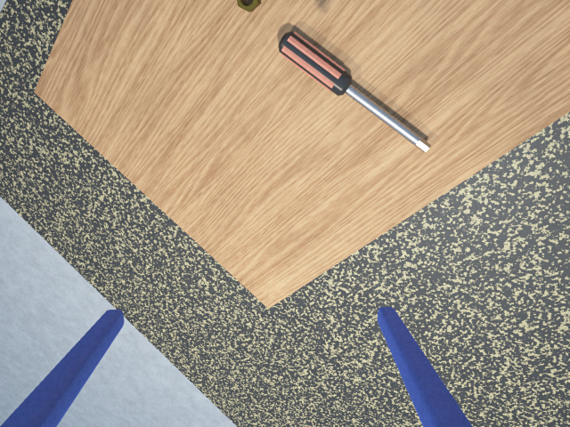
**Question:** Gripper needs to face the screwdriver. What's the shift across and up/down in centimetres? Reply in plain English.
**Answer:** Needs 5.5 centimeters right and 8.4 centimeters up to point at the screwdriver.

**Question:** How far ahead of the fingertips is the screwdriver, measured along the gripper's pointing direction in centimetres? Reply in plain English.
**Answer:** About 18.1 centimeters.

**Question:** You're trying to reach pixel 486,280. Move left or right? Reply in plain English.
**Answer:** Looks like right.

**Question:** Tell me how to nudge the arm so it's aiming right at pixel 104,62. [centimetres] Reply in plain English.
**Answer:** Go 15.1 centimeters left and 10.3 centimeters up.

